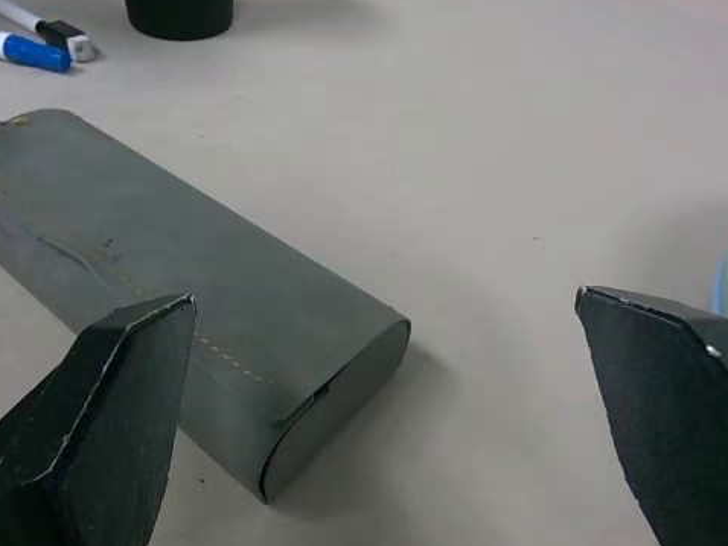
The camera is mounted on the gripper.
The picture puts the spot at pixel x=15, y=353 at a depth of 158 millimetres.
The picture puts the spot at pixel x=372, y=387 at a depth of 159 millimetres.
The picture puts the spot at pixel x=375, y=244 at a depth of 205 millimetres.
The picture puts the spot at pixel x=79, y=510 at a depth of 61 millimetres.
